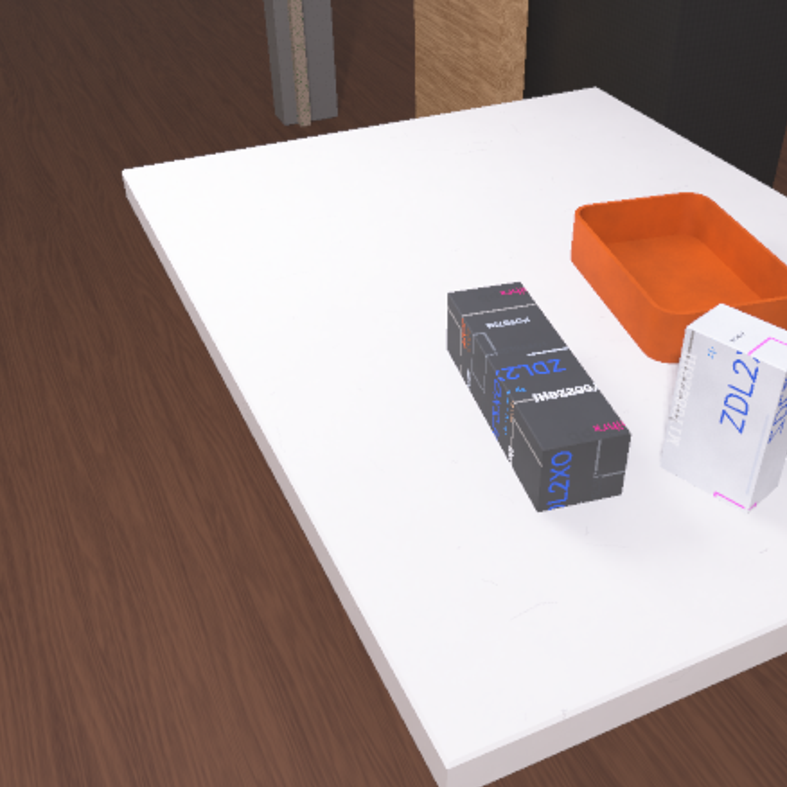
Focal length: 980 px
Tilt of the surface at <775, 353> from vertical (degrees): 89 deg
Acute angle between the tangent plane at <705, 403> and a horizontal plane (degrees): 90 deg
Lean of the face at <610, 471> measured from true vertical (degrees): 0 deg
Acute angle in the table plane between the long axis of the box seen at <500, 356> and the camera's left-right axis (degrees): 75 deg
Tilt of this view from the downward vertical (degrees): 54 deg
